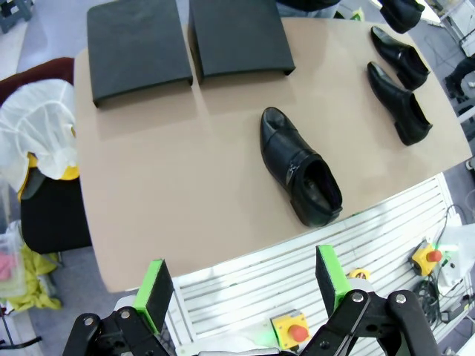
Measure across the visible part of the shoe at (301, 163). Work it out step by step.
Real size ~ 9.4 cm
Edges: (277, 179), (317, 153)
Size in the image = sqrt((317 - 277)**2 + (179 - 153)**2) = 48 px
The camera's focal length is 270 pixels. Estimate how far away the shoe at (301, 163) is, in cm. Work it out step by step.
Depth = focal length * real size / size in the image = 270 * 9.4 / 48 = 52.9 cm
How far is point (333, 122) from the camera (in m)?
0.63
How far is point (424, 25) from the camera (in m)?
2.67
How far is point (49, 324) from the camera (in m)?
1.08
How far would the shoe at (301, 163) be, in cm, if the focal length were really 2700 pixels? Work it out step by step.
Depth = focal length * real size / size in the image = 2700 * 9.4 / 48 = 528.8 cm
